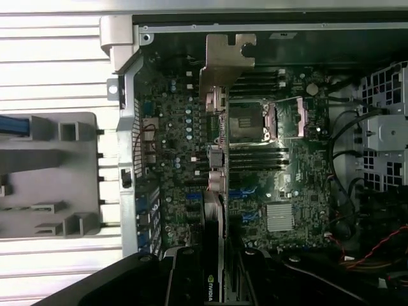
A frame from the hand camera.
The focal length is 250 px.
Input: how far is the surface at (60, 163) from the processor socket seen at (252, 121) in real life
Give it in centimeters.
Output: Around 32.9 cm.
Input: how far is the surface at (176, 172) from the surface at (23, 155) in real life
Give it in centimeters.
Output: Around 21.5 cm.
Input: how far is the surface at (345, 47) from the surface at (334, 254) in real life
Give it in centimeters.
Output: Around 32.0 cm.
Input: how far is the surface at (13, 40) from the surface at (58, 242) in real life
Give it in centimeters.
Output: Around 35.0 cm.
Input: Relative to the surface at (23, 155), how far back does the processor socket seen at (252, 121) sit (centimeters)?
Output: Around 7.7 cm.
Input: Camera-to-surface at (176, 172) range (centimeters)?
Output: Around 41.1 cm.
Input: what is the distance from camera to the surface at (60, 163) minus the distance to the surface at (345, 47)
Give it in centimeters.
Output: Around 9.1 cm.
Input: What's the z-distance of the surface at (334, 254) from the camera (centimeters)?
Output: Around 41.4 cm.
